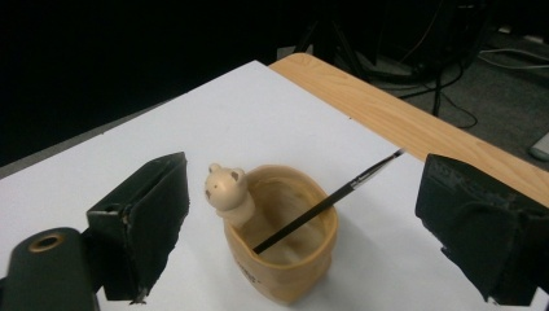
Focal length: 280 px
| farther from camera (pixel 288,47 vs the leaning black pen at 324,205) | Pixel 288,47 |
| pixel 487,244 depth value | 6.9 centimeters |
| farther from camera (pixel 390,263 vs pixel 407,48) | Pixel 407,48 |
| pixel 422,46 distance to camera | 131.2 centimeters |
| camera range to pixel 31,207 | 28.9 centimeters |
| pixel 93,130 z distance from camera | 116.4 centimeters |
